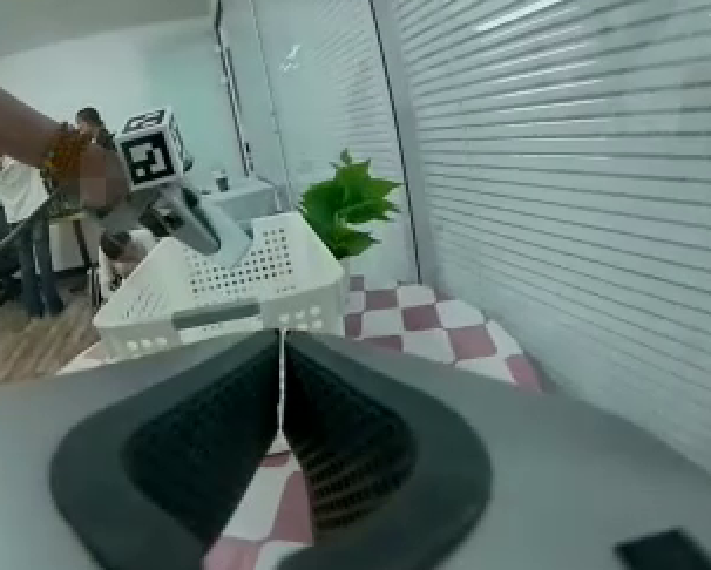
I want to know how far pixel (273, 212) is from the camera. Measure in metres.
2.14 meters
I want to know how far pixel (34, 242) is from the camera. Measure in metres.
2.26 meters
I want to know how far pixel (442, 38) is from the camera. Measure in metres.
0.51 meters
